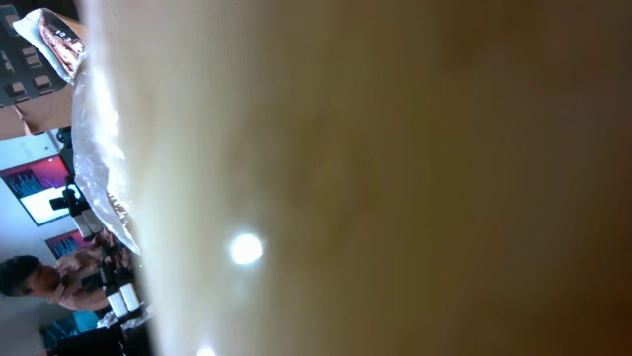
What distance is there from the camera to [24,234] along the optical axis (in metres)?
2.035

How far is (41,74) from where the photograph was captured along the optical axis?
0.327m

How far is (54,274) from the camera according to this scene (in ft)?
4.994

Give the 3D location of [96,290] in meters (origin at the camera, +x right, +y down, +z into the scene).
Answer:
(-1.043, 0.546, 1.525)

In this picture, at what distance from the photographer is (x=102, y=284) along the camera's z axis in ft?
4.900

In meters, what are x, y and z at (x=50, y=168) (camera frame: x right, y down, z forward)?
(-1.642, -0.050, 1.984)

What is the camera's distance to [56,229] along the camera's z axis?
6.865ft

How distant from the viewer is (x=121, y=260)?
5.048 ft

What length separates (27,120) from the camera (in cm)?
62.2

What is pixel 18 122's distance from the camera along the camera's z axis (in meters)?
0.616

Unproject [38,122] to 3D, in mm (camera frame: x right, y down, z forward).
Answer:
(-554, -110, 639)

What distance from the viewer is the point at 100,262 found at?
155.5 cm
